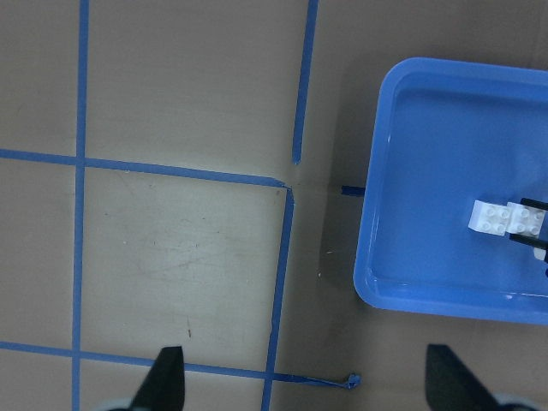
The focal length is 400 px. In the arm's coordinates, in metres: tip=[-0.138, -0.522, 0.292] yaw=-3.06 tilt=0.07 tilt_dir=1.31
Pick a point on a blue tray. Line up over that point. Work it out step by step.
Blue tray: pixel (368, 224)
Where the gripper would land: (293, 211)
Error right in the picture ≈ 0.079 m
Error up in the picture ≈ -0.008 m
Picture right, in the arm's axes = (cos(yaw), sin(yaw)) = (cos(-3.06), sin(-3.06)) = (-0.997, -0.082)
Picture up, in the arm's axes = (-sin(yaw), cos(yaw)) = (0.082, -0.997)
Move = error right · picture right + error up · picture up = 0.079 · (-0.997, -0.082) + (-0.008) · (0.082, -0.997) = (-0.079, 0.001) m
Target = tip + move = (-0.138, -0.522) + (-0.079, 0.001) = (-0.217, -0.521) m
Length of the move = √((-0.079)² + 0.001²) = 0.079 m
Lined up before the move (within 0.02 m)? 0.079 ≥ 0.02, so no
